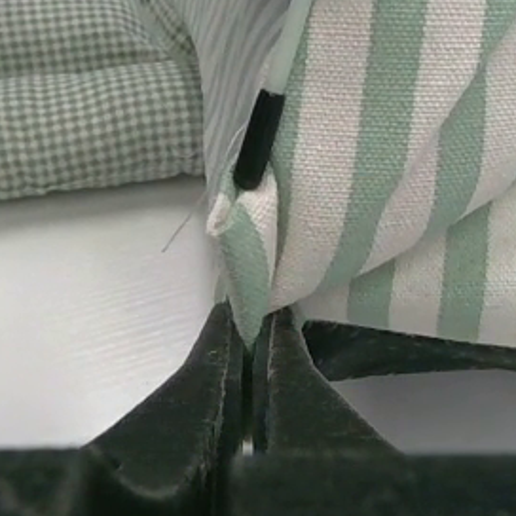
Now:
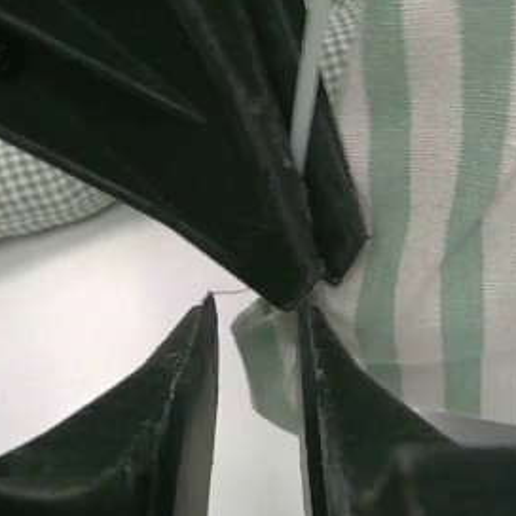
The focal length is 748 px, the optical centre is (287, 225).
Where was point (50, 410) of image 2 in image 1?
out of view
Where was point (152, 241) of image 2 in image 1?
out of view
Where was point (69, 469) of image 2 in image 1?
on the gripper
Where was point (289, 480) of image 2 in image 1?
out of view
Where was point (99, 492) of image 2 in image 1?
on the gripper
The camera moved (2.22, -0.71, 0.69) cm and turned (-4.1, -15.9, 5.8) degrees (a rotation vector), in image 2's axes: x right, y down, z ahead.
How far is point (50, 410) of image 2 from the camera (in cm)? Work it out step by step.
Same point in image 1: out of view, so can't triangulate
Depth by eye ≈ 35.4 cm
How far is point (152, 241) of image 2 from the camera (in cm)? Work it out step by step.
Same point in image 1: out of view, so can't triangulate
Depth by eye ≈ 40.5 cm
